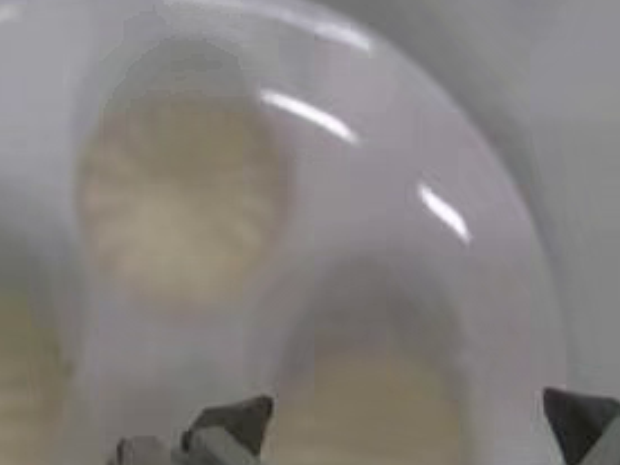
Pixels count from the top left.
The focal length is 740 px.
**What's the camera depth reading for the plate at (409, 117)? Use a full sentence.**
The distance between the lens and the plate at (409, 117) is 0.314 meters.

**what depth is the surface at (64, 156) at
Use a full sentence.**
The surface at (64, 156) is at a depth of 0.306 meters.

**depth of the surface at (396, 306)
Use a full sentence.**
The surface at (396, 306) is at a depth of 0.313 meters.

